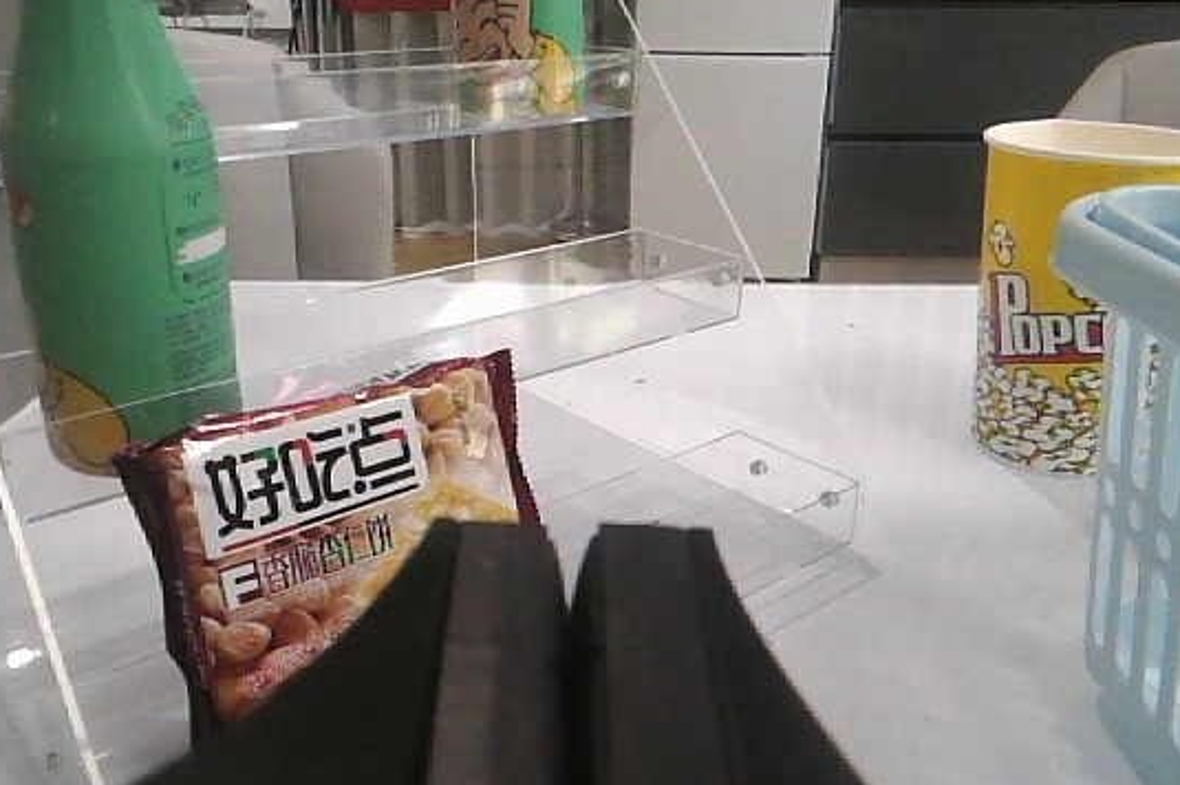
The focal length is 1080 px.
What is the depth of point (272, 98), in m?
0.451
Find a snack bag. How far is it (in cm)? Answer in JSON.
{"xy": [340, 523], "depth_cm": 36.0}
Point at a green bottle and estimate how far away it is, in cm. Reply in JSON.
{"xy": [111, 184], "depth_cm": 33.6}
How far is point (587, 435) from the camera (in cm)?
64.4
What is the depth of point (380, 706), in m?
0.080
